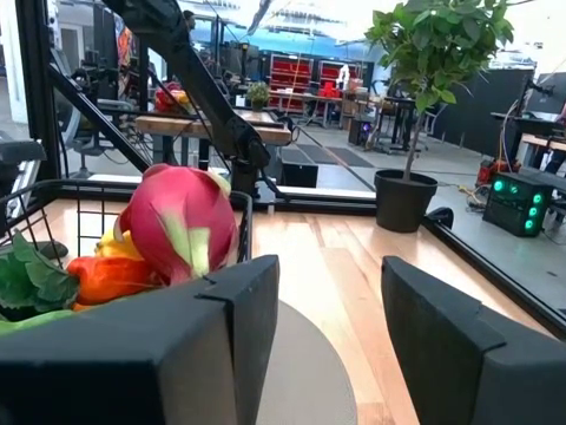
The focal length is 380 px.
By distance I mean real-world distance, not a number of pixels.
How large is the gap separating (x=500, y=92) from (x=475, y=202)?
151.4cm

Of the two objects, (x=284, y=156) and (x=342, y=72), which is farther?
(x=342, y=72)

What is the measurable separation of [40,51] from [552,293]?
2.756 m

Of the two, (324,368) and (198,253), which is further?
(324,368)

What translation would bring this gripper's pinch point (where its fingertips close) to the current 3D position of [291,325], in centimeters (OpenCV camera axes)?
(-0.5, 10.5, 30.8)

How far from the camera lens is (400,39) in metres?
0.636

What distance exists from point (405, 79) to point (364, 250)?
30.8 cm

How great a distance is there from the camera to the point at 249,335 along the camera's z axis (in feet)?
0.244

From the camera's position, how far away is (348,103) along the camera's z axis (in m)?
4.914

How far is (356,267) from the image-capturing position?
56.9 centimetres

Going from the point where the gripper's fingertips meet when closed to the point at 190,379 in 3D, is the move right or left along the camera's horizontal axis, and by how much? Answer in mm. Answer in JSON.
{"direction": "left", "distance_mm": 25}

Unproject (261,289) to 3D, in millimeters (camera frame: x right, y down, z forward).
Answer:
(-5, 17, 86)

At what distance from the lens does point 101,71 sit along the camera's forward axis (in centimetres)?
212.9

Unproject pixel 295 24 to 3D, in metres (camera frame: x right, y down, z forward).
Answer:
(0.149, -2.247, 4.529)

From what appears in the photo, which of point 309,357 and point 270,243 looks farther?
point 270,243

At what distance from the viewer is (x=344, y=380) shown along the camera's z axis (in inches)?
13.56

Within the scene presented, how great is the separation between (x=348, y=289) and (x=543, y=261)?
2907 mm

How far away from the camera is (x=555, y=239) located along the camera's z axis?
127.89 inches

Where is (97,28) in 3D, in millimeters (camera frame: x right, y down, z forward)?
(-1500, -1482, 3106)

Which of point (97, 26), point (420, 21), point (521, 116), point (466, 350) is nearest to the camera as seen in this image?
point (466, 350)

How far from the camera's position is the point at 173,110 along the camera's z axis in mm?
2056

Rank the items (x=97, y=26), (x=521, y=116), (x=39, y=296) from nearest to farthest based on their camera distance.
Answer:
(x=39, y=296), (x=97, y=26), (x=521, y=116)

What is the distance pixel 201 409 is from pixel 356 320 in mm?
412

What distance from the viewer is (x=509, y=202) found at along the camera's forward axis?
332.4 centimetres

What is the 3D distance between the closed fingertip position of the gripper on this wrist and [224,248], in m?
0.207

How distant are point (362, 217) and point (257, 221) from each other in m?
0.228

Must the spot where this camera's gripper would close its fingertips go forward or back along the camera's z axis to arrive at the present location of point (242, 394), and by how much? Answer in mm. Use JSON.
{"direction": "back", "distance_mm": 43}
